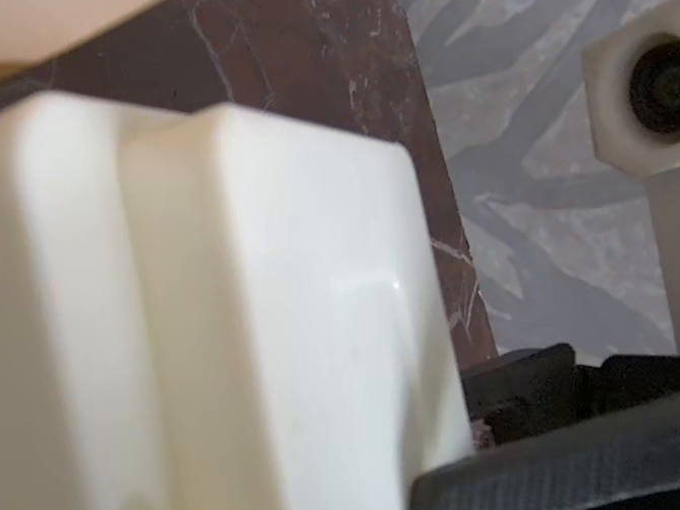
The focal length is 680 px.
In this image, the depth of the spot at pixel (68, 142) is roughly 7 centimeters.
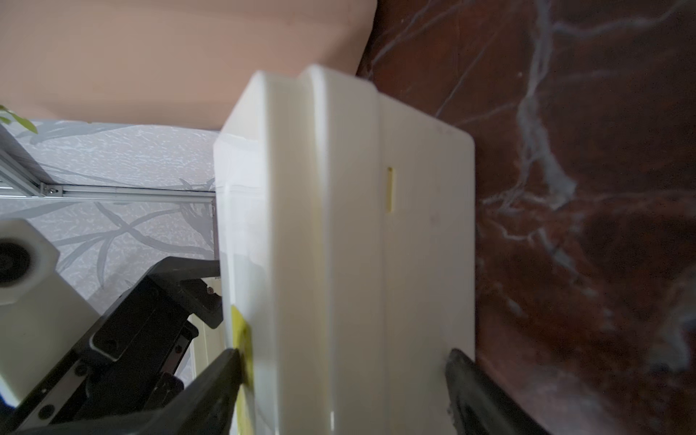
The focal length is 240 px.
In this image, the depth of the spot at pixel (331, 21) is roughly 14 centimeters.
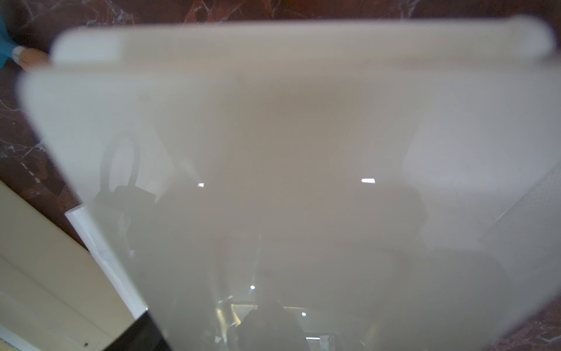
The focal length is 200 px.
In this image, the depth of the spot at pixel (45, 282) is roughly 22 centimeters.
